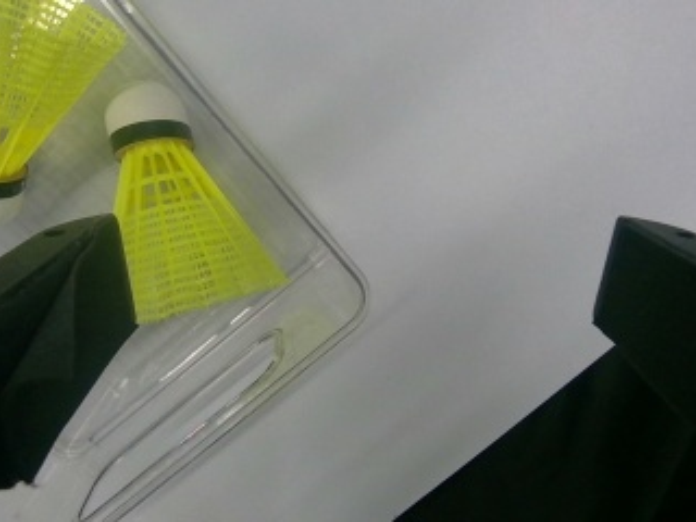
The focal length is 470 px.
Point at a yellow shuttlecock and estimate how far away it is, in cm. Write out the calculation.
Location: (201, 264)
Edges: (149, 83), (212, 302)
Size in the image = √((212 − 149)² + (302 − 83)²) = 228 px
Real size ≈ 7.5 cm
Depth = focal length × real size ÷ size in the image = 470 × 7.5 ÷ 228 = 15.5 cm
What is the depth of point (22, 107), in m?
0.140
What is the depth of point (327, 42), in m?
0.179
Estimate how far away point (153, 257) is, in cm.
15.2
